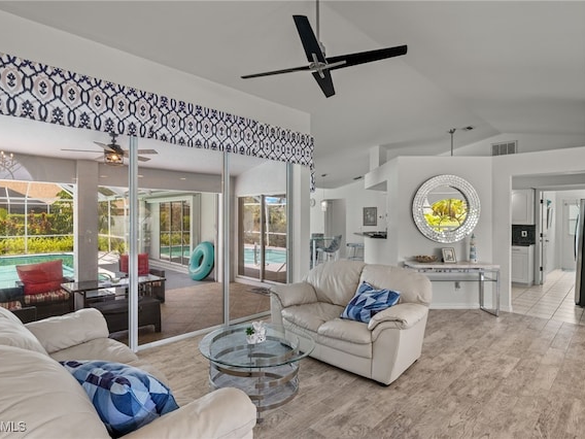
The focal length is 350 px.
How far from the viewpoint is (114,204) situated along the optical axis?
3.47 metres

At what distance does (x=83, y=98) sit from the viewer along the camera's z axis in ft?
9.46

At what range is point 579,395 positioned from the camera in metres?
2.72

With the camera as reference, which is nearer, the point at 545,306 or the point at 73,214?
the point at 73,214

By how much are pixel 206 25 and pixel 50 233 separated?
2.31 meters

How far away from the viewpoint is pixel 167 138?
3484 millimetres

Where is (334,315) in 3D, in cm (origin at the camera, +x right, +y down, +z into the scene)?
(40, 93, 336)

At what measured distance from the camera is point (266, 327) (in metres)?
3.01

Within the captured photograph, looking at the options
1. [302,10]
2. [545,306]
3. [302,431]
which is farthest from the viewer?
[545,306]

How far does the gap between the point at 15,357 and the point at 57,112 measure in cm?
227

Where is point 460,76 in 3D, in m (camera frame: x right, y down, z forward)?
(2.07, -1.76, 4.33)

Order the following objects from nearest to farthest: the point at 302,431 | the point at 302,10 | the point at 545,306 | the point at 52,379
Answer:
1. the point at 52,379
2. the point at 302,431
3. the point at 302,10
4. the point at 545,306

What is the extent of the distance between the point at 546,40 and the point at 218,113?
3.19m

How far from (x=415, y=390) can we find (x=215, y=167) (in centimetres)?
315

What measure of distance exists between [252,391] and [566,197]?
374 inches

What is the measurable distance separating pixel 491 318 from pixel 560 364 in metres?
1.48

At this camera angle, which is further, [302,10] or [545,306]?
[545,306]

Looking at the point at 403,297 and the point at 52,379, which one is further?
the point at 403,297

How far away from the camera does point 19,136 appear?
112 inches

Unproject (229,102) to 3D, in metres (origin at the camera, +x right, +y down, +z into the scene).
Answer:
(-0.76, -1.39, 4.13)

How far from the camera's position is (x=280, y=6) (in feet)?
9.38

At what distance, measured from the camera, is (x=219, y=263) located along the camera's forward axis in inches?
171

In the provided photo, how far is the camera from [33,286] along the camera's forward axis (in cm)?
303
